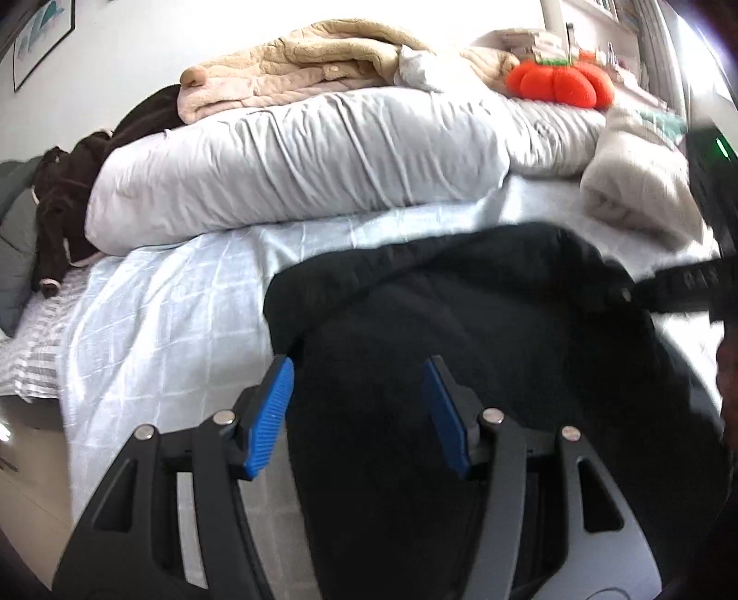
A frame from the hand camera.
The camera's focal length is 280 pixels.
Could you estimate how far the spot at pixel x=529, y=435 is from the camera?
0.067 m

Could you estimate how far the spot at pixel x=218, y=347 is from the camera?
0.295 m

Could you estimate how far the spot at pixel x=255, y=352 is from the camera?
0.281 m

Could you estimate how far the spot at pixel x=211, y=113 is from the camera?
0.504 m

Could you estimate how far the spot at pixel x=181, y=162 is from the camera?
0.353 m

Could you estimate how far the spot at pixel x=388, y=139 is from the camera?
0.324 m

